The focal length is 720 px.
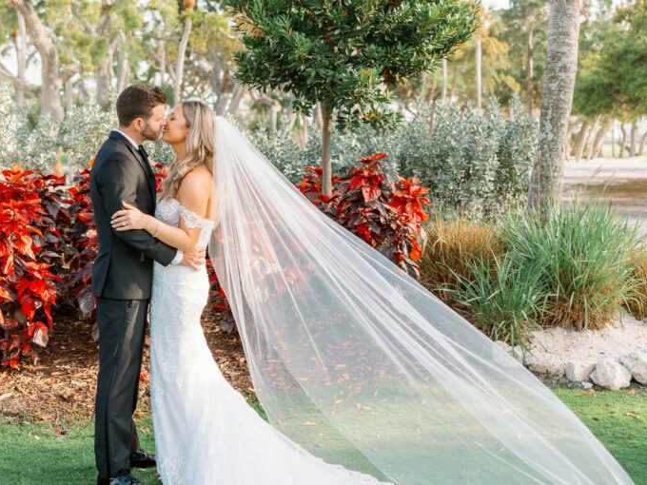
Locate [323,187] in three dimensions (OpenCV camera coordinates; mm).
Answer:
(4, -517, 6829)

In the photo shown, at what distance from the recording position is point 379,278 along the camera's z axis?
12.5ft

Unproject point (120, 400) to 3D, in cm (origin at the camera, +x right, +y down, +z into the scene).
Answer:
(-107, 83, 376)

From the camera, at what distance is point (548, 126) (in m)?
8.12

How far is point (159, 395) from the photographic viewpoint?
3.81 metres

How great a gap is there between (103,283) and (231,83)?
37.9 meters

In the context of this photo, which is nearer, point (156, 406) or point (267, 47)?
point (156, 406)

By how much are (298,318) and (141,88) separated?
144 cm

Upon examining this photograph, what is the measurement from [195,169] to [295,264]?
0.73m

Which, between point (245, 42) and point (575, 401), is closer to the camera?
point (575, 401)

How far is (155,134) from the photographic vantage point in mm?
3766

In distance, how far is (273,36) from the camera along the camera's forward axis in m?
6.27

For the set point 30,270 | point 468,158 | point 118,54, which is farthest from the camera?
point 118,54

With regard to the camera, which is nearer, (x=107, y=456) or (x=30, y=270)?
(x=107, y=456)

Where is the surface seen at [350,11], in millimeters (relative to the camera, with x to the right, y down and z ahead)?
(235, -2007, 6291)

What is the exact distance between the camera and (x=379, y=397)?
3593 millimetres

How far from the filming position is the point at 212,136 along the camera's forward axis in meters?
3.72

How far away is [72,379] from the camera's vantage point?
17.5 ft

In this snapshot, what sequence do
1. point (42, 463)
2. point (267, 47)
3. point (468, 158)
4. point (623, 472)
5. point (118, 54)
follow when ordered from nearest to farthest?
point (623, 472) < point (42, 463) < point (267, 47) < point (468, 158) < point (118, 54)

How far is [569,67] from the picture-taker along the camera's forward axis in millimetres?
8045

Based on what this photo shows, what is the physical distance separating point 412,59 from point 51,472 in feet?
14.3

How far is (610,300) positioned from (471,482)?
3.72 metres

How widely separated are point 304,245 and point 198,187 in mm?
651
